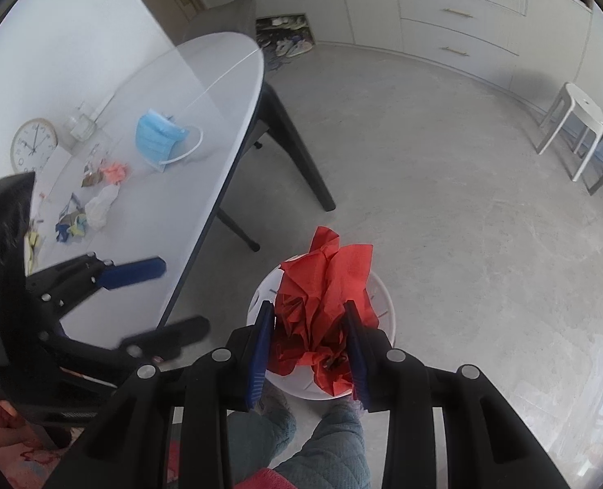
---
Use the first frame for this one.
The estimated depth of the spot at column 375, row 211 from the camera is 98.5 cm.
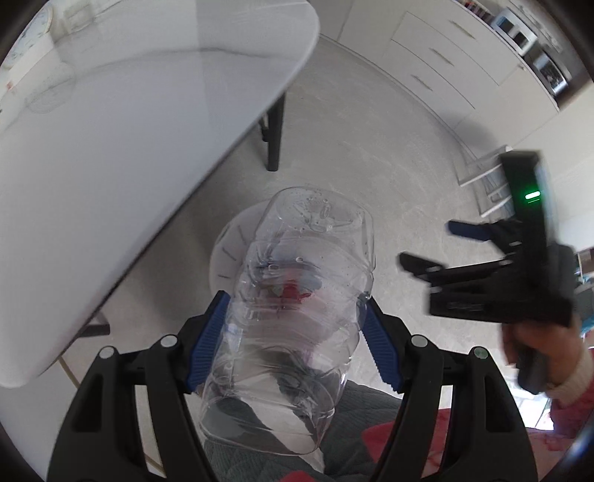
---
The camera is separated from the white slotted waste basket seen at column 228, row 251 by 36.3 cm.
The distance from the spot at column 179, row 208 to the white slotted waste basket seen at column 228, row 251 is 24.1 cm.
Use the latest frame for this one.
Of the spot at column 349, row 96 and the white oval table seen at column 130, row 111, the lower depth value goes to the white oval table seen at column 130, row 111.
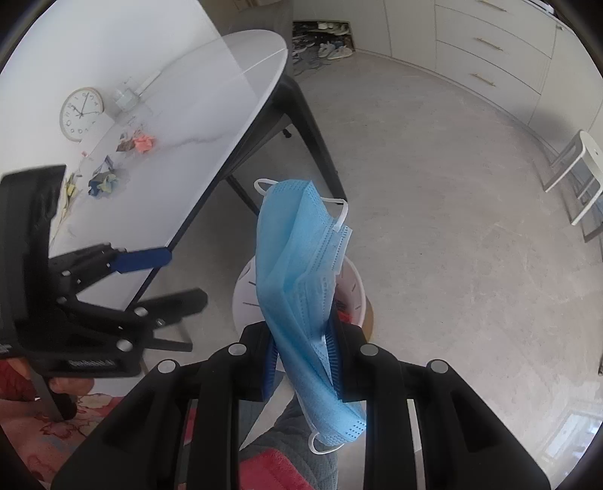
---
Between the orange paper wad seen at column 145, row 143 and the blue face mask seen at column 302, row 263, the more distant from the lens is the orange paper wad.
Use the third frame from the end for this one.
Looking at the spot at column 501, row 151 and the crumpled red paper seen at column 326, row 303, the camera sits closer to the crumpled red paper seen at column 326, row 303.
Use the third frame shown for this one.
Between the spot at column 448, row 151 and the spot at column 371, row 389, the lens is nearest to the spot at column 371, row 389.
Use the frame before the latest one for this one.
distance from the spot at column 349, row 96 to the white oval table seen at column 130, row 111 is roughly 141.0 cm
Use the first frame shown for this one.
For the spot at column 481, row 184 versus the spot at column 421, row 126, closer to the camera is the spot at column 481, row 184.
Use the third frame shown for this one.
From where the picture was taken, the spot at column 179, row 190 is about 26.5 cm away.
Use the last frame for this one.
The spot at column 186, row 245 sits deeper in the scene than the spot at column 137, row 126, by 86.4 cm.
